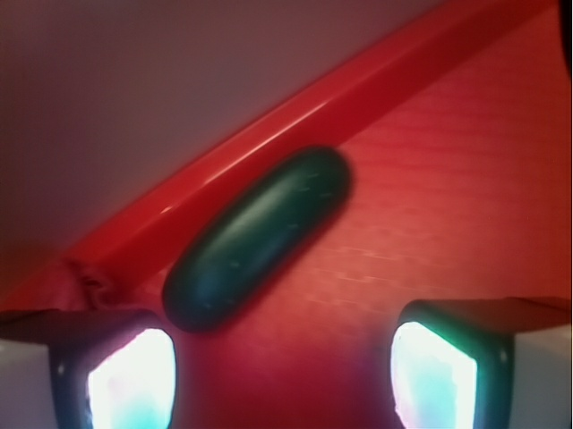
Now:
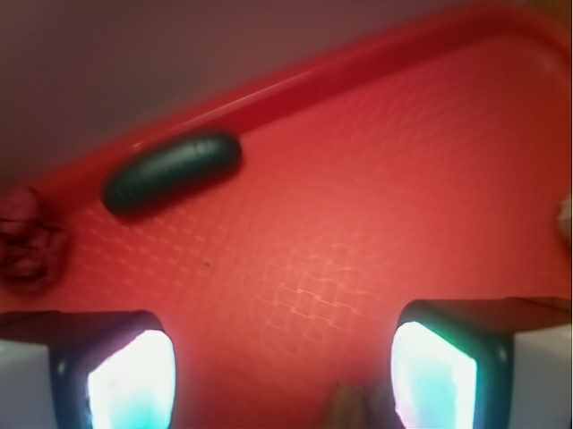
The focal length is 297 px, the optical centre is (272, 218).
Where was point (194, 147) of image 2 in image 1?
moved
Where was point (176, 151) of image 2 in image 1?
moved
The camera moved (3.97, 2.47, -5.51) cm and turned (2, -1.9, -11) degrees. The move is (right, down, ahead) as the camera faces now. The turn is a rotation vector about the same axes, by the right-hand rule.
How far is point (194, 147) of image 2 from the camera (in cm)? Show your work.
Match in image 1: it moved, so can't triangulate
Estimated depth ≈ 14.6 cm
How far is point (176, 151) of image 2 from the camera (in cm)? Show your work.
Match in image 1: it moved, so can't triangulate
Estimated depth ≈ 14.6 cm
